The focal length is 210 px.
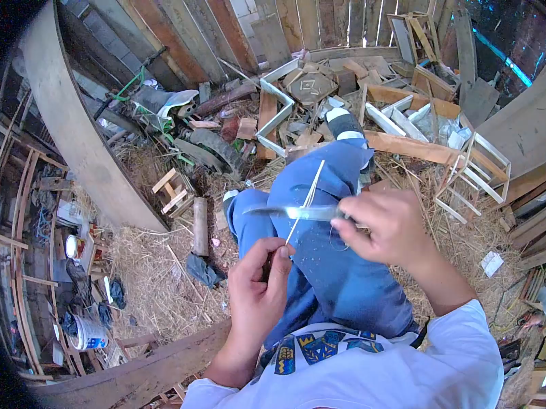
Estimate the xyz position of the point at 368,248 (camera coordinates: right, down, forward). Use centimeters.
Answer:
(11.2, 5.3, 22.7)

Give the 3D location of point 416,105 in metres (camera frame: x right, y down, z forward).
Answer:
(0.807, -0.583, 0.898)

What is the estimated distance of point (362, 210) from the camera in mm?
210

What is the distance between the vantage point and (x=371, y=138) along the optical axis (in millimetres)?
846

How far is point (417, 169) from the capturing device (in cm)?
80.3

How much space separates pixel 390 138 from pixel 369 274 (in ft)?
2.425

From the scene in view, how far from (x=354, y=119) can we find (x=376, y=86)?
484 millimetres

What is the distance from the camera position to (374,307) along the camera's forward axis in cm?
30.3

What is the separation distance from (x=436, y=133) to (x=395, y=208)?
1.068 metres

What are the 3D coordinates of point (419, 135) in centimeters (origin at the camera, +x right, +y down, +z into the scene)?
(68.9, -33.8, 78.5)

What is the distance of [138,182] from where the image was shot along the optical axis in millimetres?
1134

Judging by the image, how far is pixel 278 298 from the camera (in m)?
0.219

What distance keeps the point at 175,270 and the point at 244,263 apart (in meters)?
1.060

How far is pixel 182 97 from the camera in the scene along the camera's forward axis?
0.649m

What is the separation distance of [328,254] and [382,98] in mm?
1082

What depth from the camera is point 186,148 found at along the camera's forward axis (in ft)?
3.525

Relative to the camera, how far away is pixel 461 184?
72.3cm
